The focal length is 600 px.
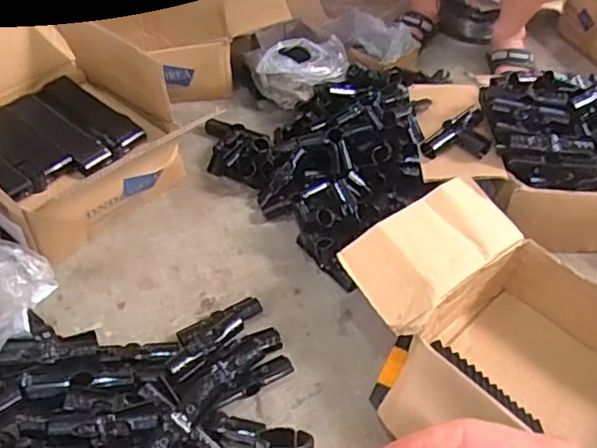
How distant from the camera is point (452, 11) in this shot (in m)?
1.683

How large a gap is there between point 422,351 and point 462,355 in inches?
5.60

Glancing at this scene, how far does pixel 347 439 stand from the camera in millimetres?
811

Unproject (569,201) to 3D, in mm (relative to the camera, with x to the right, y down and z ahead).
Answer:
(448, -37, 987)

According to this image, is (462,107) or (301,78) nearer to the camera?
(462,107)

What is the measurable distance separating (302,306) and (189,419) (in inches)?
10.73

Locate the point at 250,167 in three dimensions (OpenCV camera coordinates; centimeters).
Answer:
(-8.8, -10.4, 109.7)

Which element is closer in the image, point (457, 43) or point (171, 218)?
point (171, 218)

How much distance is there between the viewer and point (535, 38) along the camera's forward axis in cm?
170.8

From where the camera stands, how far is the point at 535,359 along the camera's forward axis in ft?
3.092

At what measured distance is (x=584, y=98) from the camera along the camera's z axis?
1059 mm

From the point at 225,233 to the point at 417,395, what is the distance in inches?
18.12

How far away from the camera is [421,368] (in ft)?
2.484

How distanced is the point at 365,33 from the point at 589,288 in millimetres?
902

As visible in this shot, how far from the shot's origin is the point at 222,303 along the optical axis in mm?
952

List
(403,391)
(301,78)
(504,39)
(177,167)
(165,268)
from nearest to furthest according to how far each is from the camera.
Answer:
(403,391) < (165,268) < (177,167) < (301,78) < (504,39)

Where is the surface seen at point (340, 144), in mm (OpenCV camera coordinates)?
(76, -143, 1074)

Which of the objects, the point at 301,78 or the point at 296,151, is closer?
the point at 296,151

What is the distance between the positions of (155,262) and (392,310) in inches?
16.56

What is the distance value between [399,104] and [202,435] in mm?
661

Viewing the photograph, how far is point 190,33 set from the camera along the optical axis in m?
1.247

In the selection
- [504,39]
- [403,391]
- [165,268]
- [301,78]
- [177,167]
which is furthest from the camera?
[504,39]

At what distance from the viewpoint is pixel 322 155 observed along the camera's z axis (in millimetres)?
1079
